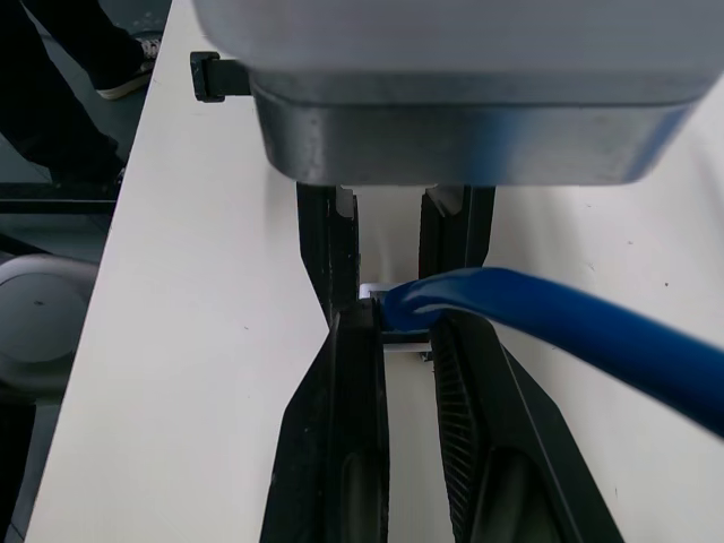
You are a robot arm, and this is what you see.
Which is the closer of the two, pixel x=476, y=468 or pixel x=123, y=230?
A) pixel x=476, y=468
B) pixel x=123, y=230
Answer: A) pixel x=476, y=468
How far are pixel x=140, y=180 and pixel x=251, y=170 from each other?
A) 0.3 inches
B) 1.7 inches
C) 0.9 inches
D) 0.5 inches
Answer: B) 1.7 inches
Would you say pixel x=524, y=173 sits under 0.8 inches away from the camera?
A) Yes
B) No
Answer: B) No
how far away is pixel x=524, y=173 from pixel x=626, y=488
A) 4.9 inches
B) 10.6 inches
Answer: A) 4.9 inches
Give me the depth of pixel x=626, y=488.
A) 2.8 inches
B) 9.3 inches
C) 17.0 inches
D) 5.1 inches
Answer: D) 5.1 inches
Looking at this photo, what's the depth of pixel x=653, y=286?
A) 6.0 inches
B) 9.1 inches
Answer: A) 6.0 inches
Pixel x=251, y=170 — depth?
A) 10.1 inches
B) 4.3 inches
C) 6.6 inches
Answer: C) 6.6 inches
What's the depth to pixel x=140, y=180?
A) 6.6 inches
B) 10.2 inches
C) 15.7 inches
D) 4.3 inches
Answer: A) 6.6 inches
